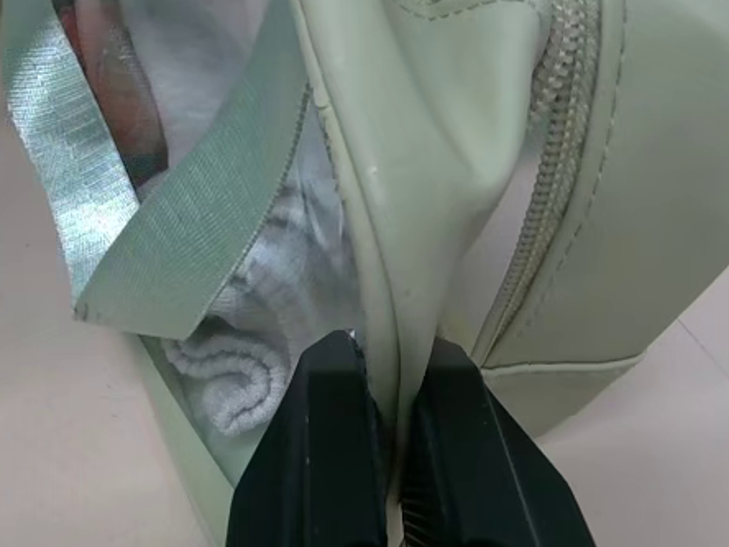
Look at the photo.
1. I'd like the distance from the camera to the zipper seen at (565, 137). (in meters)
around 0.090 m
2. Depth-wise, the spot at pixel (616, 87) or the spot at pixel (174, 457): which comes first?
the spot at pixel (616, 87)
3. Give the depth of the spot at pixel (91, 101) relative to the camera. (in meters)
around 0.167 m
